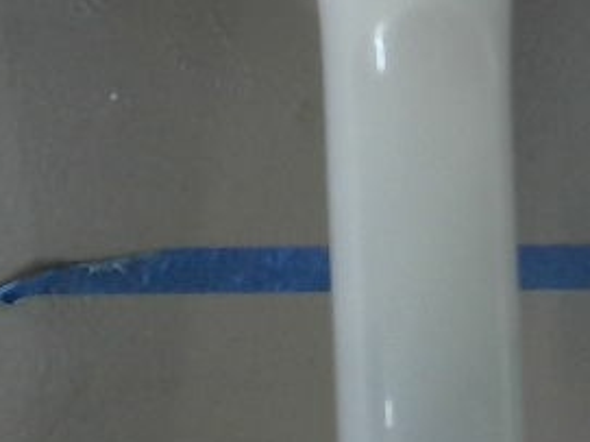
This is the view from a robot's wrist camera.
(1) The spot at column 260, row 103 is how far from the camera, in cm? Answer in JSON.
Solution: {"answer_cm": 18.4}
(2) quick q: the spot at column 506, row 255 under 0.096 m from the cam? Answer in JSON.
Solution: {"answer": false}
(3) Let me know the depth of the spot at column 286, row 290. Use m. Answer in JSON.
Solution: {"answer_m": 0.200}
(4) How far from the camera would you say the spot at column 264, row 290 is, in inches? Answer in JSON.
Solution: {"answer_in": 7.8}
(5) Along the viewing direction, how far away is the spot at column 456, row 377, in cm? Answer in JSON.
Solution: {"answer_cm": 13.6}
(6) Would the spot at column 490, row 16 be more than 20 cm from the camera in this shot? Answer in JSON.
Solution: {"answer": false}
